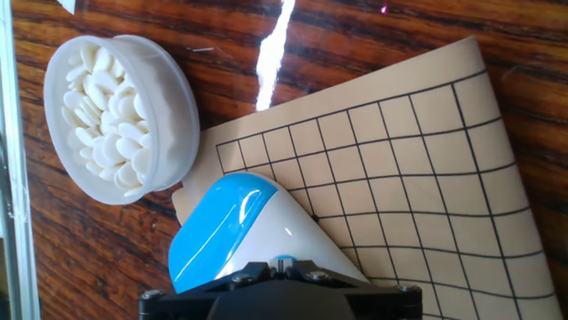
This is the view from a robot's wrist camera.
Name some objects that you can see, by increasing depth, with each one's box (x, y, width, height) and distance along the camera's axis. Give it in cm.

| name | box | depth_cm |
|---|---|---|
| brown grid game board | [184, 64, 377, 256] | 21.6 |
| white plastic container | [43, 36, 157, 168] | 28.0 |

